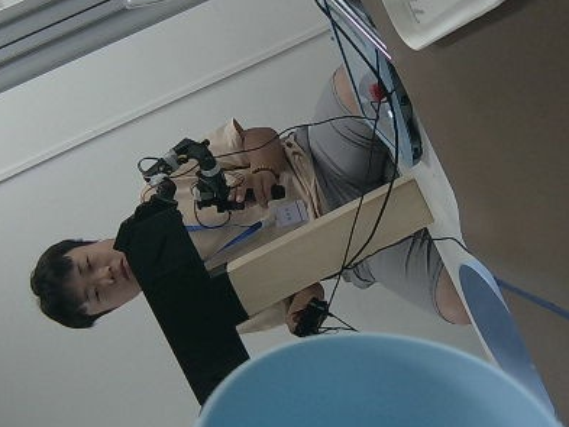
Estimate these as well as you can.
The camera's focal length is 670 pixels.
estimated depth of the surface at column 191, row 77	251 cm
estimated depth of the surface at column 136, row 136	252 cm
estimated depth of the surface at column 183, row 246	124 cm
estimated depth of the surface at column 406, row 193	125 cm
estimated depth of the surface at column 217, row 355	127 cm
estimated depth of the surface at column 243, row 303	126 cm
